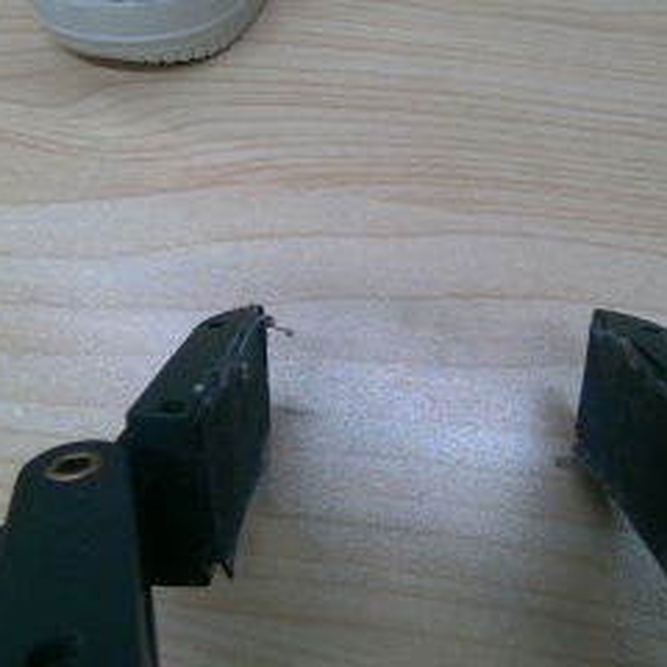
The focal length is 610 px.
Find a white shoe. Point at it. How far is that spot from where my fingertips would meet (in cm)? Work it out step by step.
Where the fingertips would meet: pixel (424, 368), depth ~ 11.2 cm
White shoe: pixel (145, 31), depth ~ 14.8 cm
Forward = object depth - fingertip depth = 14.8 - 11.2 = 3.6 cm
Right of the fingertips ~ -6.6 cm
Down from the fingertips ~ -8.1 cm
Total distance = sqrt(forward**2 + right**2 + down**2) = sqrt(3.6**2 + (-6.6)**2 + (-8.1)**2) = 11.1 cm
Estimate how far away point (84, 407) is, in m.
0.110
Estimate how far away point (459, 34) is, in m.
0.163
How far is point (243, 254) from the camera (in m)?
0.127
